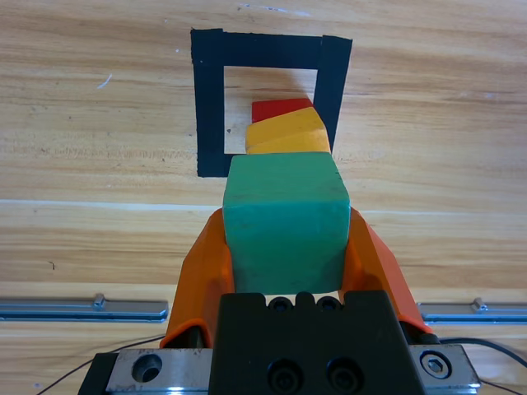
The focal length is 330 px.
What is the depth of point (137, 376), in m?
0.074
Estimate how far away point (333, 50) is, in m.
0.210
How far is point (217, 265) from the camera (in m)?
0.101
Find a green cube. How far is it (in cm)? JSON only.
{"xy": [288, 207], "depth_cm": 10.2}
